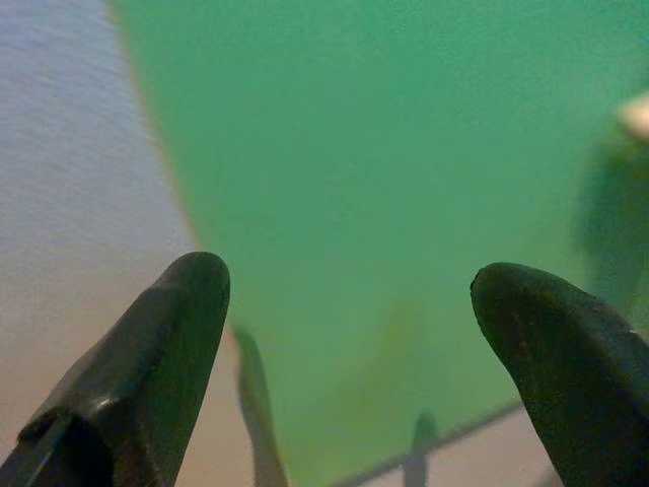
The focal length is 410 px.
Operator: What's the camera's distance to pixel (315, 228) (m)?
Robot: 0.128
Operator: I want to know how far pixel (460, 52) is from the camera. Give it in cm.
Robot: 11.7
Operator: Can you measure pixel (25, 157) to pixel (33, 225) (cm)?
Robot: 1.8
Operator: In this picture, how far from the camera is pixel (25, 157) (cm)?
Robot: 9.7
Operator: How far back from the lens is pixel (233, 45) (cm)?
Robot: 9.9
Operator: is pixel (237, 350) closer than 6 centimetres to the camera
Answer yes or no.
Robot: no
